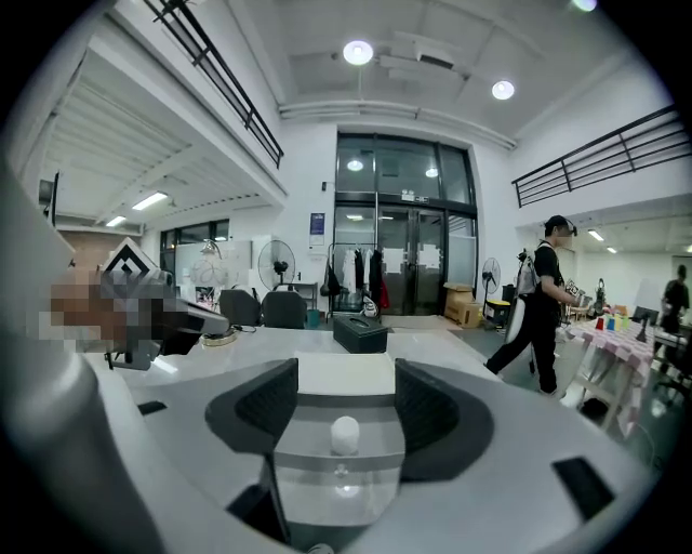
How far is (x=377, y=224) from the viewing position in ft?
10.943

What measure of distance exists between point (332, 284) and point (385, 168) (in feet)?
9.679

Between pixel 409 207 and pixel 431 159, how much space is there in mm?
1613

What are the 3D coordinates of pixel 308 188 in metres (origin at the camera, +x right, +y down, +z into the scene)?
(-0.734, -1.921, 3.050)

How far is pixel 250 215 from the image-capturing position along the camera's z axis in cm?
311.8

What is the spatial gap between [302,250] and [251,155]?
184.7 cm

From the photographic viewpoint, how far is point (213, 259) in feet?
1.552

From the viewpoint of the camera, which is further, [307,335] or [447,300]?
[447,300]

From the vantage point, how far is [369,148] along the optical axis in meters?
3.269

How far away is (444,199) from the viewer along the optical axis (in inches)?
127.47

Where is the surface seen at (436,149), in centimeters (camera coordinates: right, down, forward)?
(235.3, -340.9, 320.2)

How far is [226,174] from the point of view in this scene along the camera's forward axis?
2101 mm

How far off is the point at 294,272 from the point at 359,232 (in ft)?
5.224

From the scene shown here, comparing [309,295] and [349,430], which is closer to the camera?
[349,430]

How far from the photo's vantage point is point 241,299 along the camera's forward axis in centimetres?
135.9

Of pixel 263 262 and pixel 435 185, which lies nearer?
pixel 263 262

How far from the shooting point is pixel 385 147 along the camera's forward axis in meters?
3.264

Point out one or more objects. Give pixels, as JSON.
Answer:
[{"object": "box", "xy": [325, 492]}]
